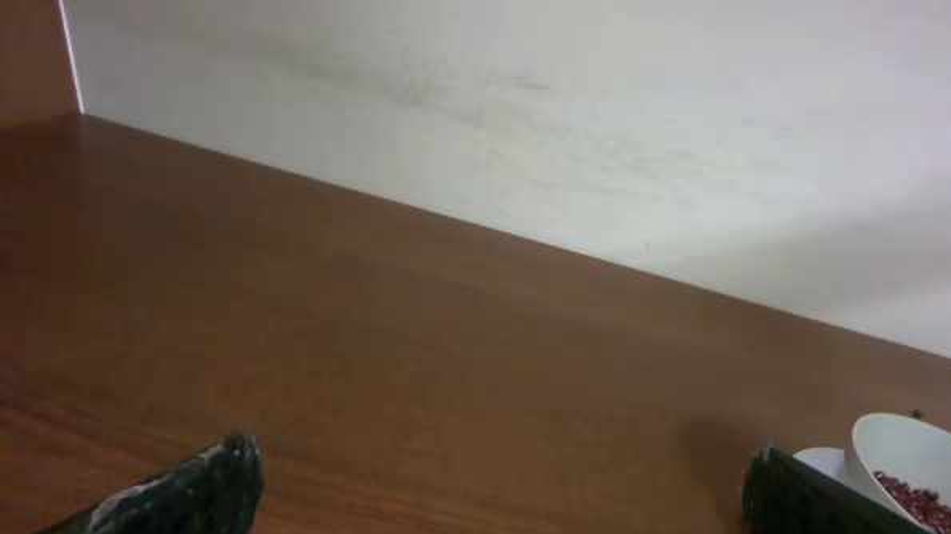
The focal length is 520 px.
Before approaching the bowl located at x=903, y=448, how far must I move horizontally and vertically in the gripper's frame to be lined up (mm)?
right by 247; down by 161
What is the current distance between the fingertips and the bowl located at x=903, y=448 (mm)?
344
